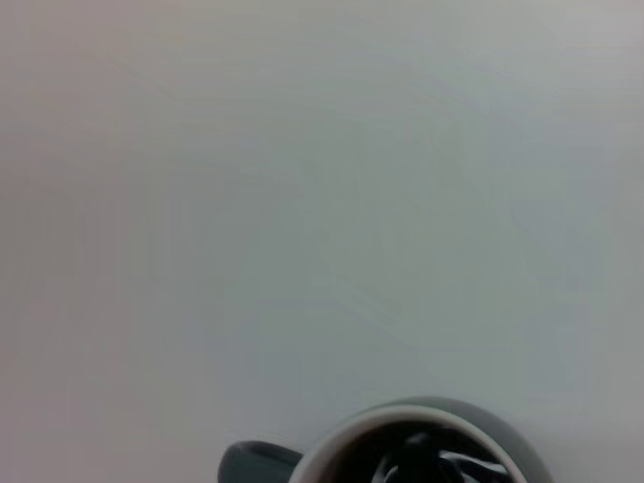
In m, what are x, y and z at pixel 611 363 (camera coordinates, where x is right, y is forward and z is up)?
(0.115, 0.291, -0.049)

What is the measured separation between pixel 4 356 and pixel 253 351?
0.133 metres

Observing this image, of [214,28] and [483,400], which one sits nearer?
[483,400]

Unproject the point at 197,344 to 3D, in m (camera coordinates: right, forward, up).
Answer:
(-0.059, 0.343, -0.049)

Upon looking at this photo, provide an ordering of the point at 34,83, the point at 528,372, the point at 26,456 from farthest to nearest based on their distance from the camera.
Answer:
the point at 34,83 > the point at 26,456 > the point at 528,372

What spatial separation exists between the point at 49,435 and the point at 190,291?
0.096m

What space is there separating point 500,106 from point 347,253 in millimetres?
96

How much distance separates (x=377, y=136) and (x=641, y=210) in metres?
0.120

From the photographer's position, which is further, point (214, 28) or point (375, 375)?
point (214, 28)

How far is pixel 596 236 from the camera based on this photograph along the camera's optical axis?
30.6 centimetres

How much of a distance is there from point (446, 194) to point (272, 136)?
9.2 centimetres

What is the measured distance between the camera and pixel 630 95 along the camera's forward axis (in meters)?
0.319

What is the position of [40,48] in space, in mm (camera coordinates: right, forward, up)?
(-158, 419, 109)

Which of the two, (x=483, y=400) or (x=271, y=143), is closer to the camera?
(x=483, y=400)

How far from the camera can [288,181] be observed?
35.3cm

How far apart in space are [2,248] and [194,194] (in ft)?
0.361

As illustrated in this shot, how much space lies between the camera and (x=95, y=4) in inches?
16.38

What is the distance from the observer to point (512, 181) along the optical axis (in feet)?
1.057

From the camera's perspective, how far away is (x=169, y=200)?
1.209 ft

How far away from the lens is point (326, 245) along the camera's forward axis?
33.8 centimetres

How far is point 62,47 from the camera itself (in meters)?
0.414

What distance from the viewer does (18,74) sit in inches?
16.46

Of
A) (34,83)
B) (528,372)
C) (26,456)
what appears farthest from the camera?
(34,83)
